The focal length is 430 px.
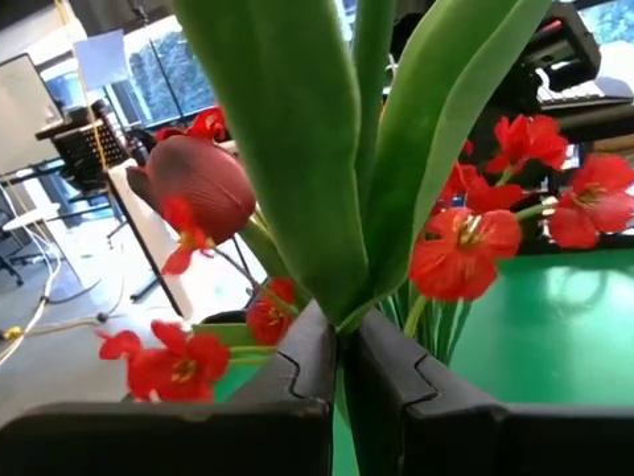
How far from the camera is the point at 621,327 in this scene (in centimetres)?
44.0

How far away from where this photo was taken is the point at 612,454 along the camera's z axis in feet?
0.120

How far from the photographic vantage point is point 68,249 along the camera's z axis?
157.98 inches

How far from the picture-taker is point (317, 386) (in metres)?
0.062

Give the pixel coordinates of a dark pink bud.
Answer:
(200,185)

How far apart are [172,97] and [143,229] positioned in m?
1.851

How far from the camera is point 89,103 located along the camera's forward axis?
2166 millimetres

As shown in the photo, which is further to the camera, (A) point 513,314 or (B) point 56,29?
(B) point 56,29

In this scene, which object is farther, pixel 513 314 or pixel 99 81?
pixel 99 81

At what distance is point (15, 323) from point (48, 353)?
739mm

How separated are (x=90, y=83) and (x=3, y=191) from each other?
1.529 meters

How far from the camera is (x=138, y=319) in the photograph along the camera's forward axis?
9.049ft

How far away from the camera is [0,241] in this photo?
3925 millimetres

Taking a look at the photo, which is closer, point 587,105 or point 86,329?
point 587,105

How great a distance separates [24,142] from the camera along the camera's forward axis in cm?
375.8

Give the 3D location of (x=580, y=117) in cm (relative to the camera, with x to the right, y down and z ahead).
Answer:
(47.5, -21.8, 78.6)

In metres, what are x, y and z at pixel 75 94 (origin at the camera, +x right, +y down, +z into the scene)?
(-2.127, -1.262, 3.684)

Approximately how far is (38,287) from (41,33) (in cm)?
224.7
